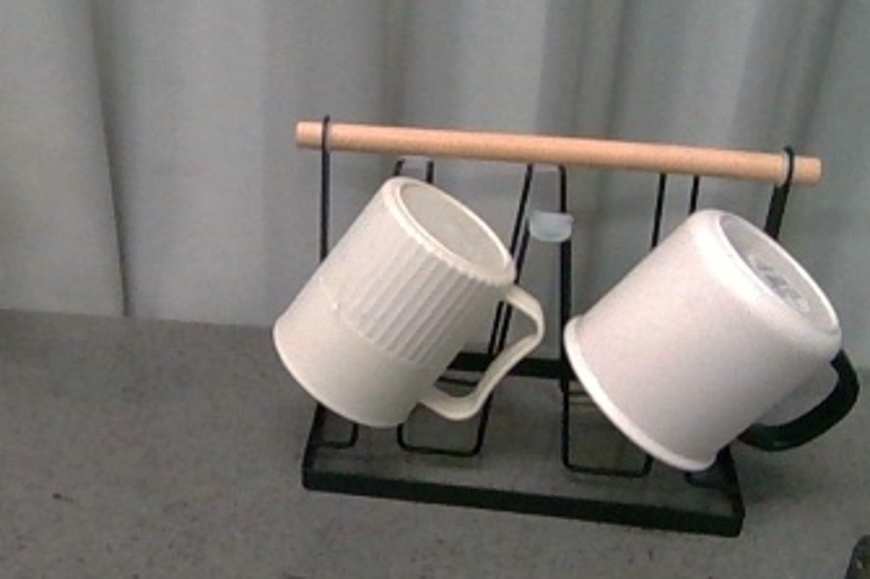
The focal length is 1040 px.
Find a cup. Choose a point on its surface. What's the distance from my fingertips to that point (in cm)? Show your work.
Where the fingertips would meet: at (394, 564), depth ~ 10.0 cm
Cup: at (419, 273), depth ~ 45.7 cm
Forward = object depth - fingertip depth = 45.7 - 10.0 = 35.7 cm
Right of the fingertips ~ 3.9 cm
Down from the fingertips ~ -4.8 cm
Straight-line distance = sqrt(forward**2 + right**2 + down**2) = sqrt(35.7**2 + 3.9**2 + (-4.8)**2) = 36.2 cm
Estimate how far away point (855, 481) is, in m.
0.555
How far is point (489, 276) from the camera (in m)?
0.463
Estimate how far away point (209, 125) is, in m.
0.630
